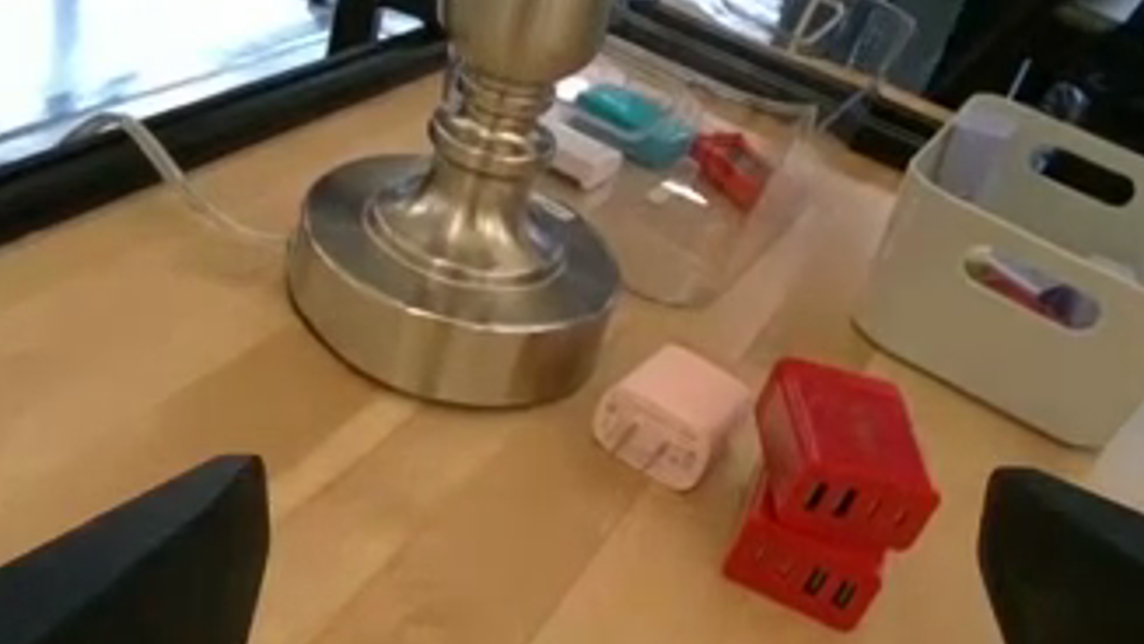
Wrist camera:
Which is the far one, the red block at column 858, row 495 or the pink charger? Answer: pink charger
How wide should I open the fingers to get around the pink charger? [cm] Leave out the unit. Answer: 4.1
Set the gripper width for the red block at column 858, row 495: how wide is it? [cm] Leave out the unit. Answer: 5.2
